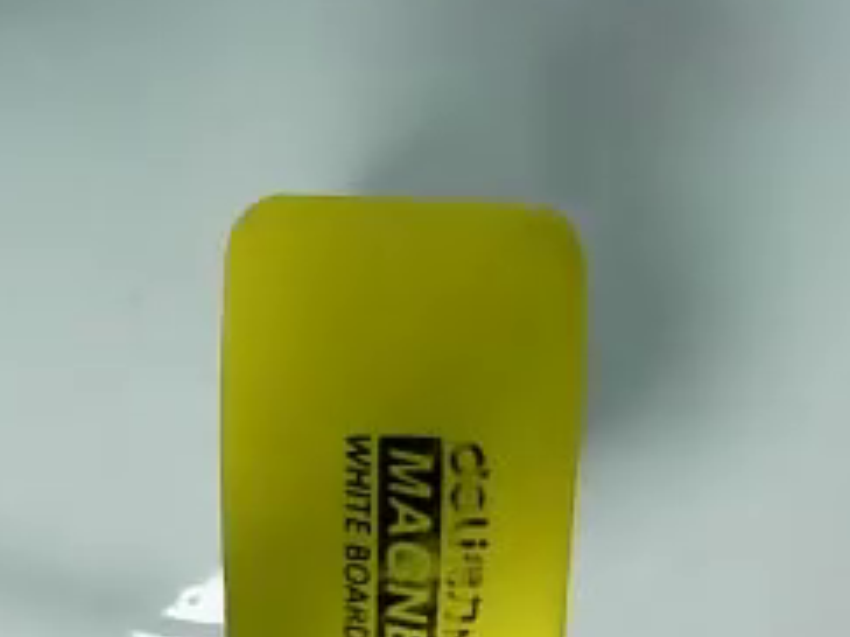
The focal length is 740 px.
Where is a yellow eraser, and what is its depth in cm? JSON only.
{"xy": [407, 334], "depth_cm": 8.9}
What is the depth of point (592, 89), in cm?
18.6
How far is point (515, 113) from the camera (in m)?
0.19
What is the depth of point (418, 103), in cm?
18.6
